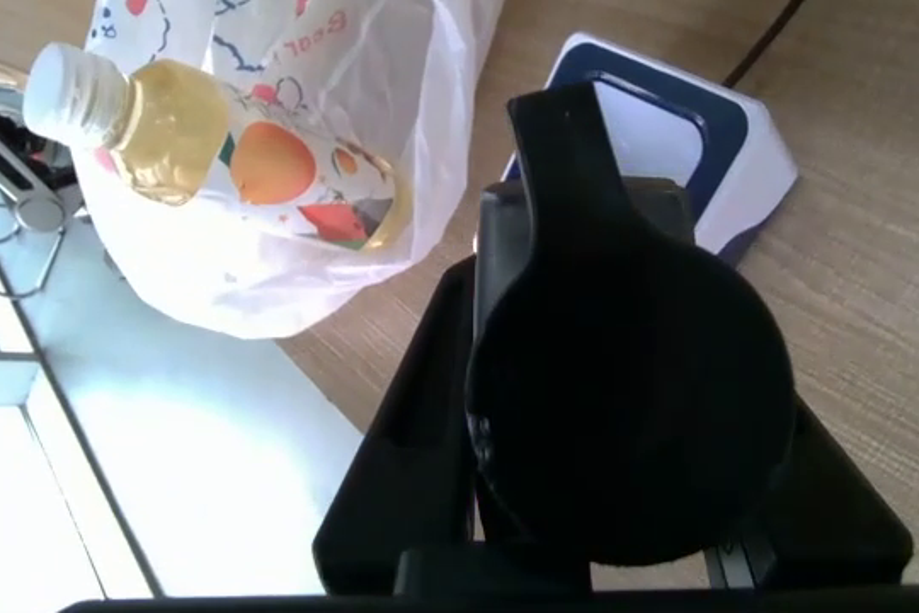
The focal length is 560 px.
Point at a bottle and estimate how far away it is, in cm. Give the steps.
Position in the image: (205, 145)
Edges: (194, 205), (242, 92)
Apparent size = √((242 - 194)² + (205 - 92)²) = 123 px
Physical size ≈ 5.9 cm
Depth = focal length × physical size / apparent size = 560 × 5.9 / 123 = 26.9 cm
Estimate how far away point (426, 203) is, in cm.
28.4
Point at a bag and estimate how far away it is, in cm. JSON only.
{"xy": [368, 65], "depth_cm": 38.0}
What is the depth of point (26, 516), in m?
1.788
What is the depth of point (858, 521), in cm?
7.1
